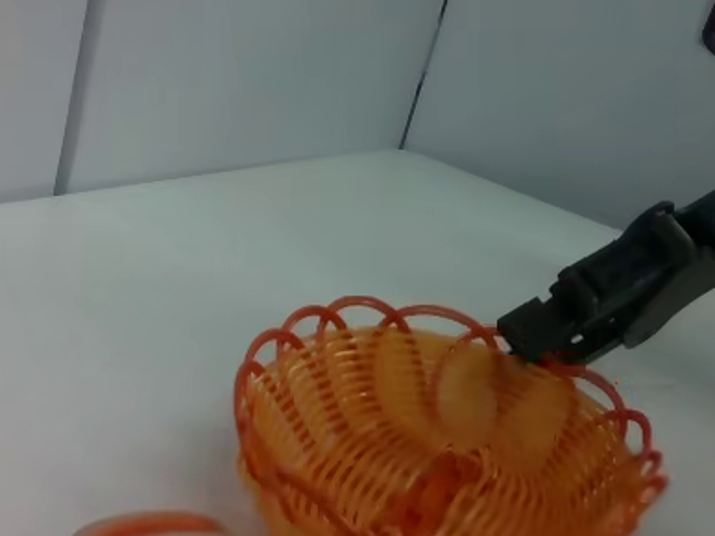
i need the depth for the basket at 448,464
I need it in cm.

approximately 39.9 centimetres

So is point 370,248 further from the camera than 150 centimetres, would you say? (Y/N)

N

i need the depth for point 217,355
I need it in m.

approximately 0.471 metres

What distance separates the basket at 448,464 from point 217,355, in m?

approximately 0.120 metres

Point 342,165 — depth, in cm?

approximately 84.0 centimetres

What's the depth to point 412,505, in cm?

approximately 36.6 centimetres

